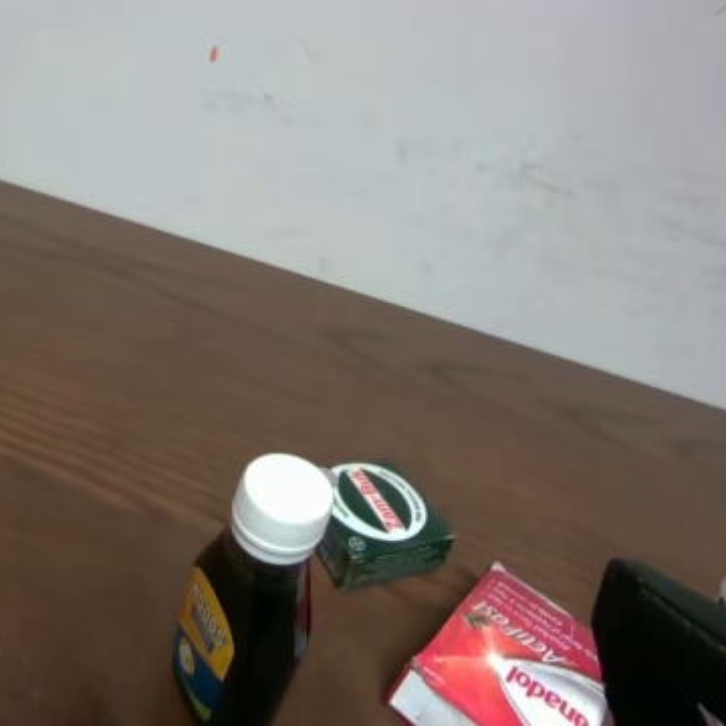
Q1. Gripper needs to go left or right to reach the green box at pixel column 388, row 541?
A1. Right

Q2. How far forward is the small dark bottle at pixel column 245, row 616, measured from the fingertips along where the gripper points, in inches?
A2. 3.2in

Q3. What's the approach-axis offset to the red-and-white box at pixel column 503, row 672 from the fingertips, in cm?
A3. 10.6cm

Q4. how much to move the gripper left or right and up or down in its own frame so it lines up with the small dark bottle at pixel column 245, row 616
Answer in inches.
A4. Left 0.3in, down 3.6in

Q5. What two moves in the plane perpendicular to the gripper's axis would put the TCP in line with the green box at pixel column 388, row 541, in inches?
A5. Right 2.3in, down 5.6in

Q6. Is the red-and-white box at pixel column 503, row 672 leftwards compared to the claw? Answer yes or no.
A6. No

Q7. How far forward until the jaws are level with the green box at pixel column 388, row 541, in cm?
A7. 17.4cm

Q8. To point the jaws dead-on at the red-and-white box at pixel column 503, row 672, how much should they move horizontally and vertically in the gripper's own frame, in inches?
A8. Right 3.6in, down 5.8in

